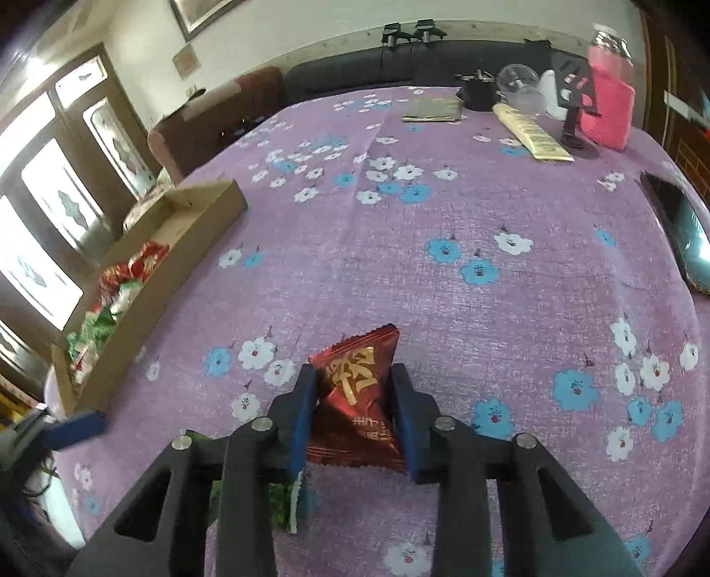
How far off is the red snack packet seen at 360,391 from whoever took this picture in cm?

9.6 cm, roughly.

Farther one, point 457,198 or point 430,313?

Point 457,198 is the farther one.

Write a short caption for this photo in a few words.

Gripper holding a red wrapped packet

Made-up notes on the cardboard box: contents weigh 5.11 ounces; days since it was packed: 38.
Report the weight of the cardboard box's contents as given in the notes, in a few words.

5.11 ounces

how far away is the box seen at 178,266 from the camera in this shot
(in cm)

It's about 21.6 cm away.

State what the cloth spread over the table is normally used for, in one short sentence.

It is normally used to cover and protect a table.

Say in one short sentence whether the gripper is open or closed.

The gripper is closed around a red packet.

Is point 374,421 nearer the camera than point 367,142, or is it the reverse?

point 374,421

